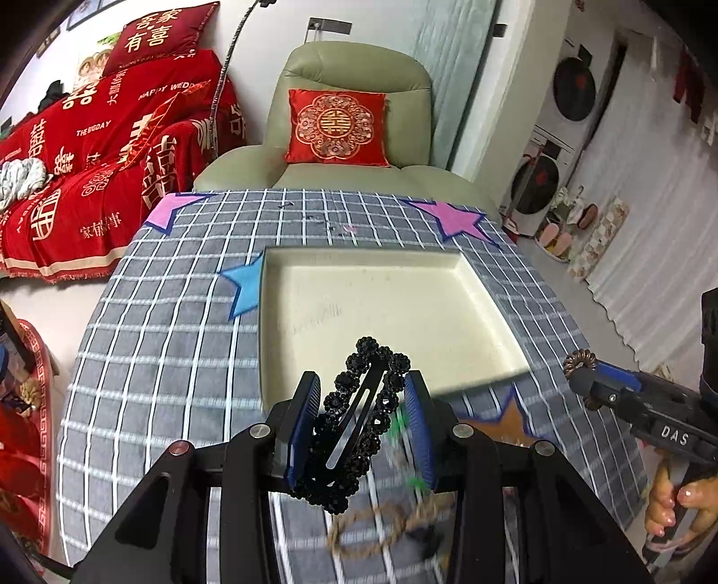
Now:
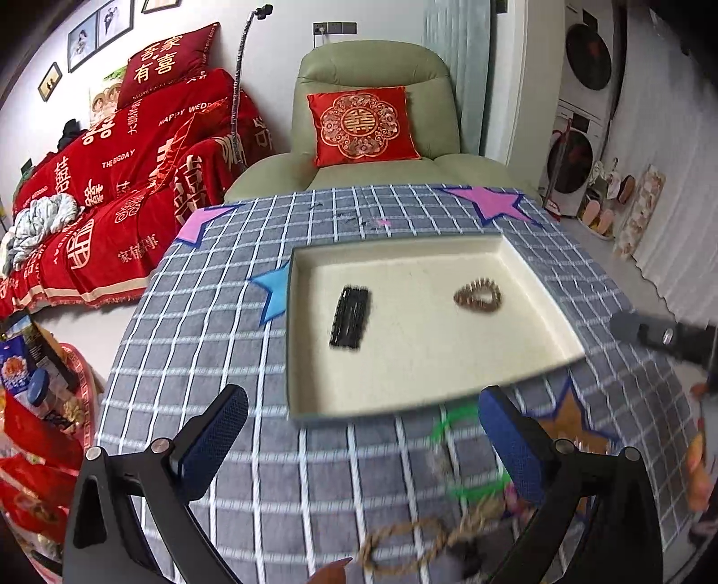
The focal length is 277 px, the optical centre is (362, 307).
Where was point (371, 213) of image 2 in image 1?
[339, 218]
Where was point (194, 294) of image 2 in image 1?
[164, 281]
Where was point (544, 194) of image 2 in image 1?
[504, 213]
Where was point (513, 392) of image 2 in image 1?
[461, 397]
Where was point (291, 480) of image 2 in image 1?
hidden
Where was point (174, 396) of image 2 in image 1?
[143, 385]
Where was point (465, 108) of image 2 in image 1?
[441, 121]
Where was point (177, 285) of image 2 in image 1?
[147, 271]
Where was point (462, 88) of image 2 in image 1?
[441, 102]
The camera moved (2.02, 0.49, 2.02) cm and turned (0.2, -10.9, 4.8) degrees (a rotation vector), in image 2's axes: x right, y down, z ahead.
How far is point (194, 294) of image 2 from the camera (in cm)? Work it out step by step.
Match in image 1: (164, 281)
Lens distortion: too large to triangulate
Estimated depth ≈ 31.7 cm
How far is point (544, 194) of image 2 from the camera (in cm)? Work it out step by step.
Match in image 1: (504, 213)
Lens distortion: too large to triangulate
Estimated depth ≈ 131.2 cm
